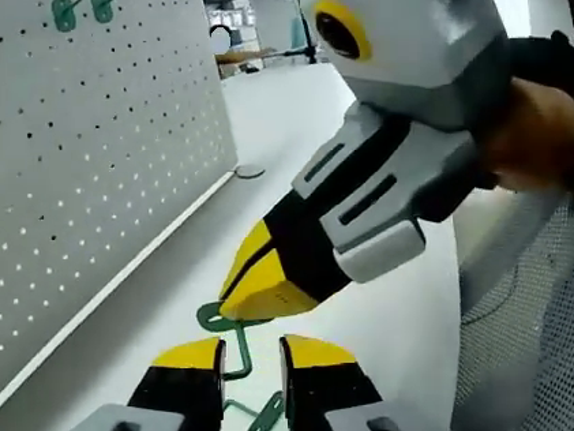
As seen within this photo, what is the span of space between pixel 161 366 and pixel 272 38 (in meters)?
5.484

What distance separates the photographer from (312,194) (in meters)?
0.131

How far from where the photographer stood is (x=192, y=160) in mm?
407

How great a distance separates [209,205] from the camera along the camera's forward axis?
1.424ft

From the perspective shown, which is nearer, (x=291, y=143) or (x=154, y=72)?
(x=154, y=72)

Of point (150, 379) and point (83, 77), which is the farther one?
point (83, 77)

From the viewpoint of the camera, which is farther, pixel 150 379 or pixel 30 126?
pixel 30 126

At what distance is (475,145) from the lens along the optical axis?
0.271 ft

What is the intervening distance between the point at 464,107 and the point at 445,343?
0.681 feet

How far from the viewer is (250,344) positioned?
23.2cm

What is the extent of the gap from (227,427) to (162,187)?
0.987 ft

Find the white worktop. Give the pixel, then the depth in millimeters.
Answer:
[273,139], 627 millimeters

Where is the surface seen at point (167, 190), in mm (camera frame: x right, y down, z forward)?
(-162, -34, 366)

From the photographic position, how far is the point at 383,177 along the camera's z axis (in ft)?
0.337

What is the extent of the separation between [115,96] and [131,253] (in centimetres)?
19.2

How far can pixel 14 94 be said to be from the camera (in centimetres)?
15.2

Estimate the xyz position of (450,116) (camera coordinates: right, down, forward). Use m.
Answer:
(0.055, -0.031, 0.081)

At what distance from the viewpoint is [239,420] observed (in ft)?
0.568
